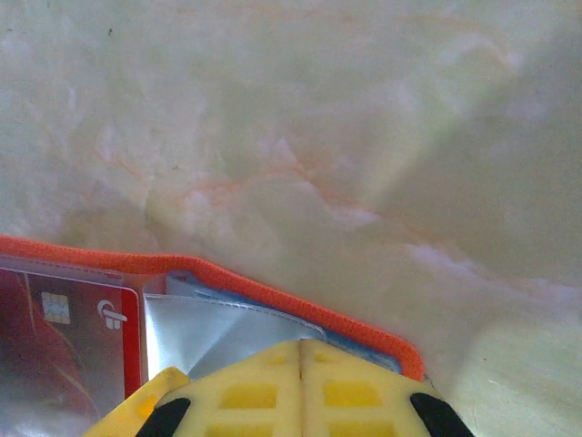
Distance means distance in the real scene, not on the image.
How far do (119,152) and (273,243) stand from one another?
0.061m

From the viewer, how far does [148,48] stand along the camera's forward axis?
98 mm

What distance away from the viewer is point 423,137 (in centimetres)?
7.3

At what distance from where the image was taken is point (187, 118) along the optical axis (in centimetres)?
9.9

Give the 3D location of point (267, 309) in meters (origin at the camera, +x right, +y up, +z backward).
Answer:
(-0.007, -0.024, -0.096)

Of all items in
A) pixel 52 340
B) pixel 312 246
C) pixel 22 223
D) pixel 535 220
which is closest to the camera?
pixel 535 220

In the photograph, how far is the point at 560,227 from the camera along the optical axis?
0.066 metres

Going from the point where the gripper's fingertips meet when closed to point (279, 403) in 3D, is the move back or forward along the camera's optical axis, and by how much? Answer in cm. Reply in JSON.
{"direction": "back", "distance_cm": 3.1}

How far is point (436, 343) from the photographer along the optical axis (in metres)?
0.083

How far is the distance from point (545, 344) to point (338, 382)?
44 mm

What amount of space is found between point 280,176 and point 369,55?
3.5 cm

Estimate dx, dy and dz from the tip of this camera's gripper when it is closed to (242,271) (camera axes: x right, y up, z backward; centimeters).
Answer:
(-1.7, 2.1, -1.1)

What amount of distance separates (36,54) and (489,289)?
0.155 meters

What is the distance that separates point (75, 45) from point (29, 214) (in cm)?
7.9

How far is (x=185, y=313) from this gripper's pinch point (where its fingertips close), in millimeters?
36

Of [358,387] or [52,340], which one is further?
[52,340]

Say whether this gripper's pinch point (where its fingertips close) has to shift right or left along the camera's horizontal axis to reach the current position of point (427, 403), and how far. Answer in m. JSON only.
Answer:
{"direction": "right", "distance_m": 0.021}

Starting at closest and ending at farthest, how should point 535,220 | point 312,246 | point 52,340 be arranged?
point 535,220, point 312,246, point 52,340

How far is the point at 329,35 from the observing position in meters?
0.076

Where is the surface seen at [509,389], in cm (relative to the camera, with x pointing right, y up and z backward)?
(4.8, -3.8, -7.8)

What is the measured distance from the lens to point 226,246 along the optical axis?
0.104m

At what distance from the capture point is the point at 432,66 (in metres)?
0.069

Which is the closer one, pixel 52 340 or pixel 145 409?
pixel 145 409

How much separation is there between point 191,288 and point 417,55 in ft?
0.267

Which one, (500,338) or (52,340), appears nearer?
(500,338)

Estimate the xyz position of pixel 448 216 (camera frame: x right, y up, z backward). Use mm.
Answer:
(33, 1, -75)

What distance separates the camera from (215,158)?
0.098 meters
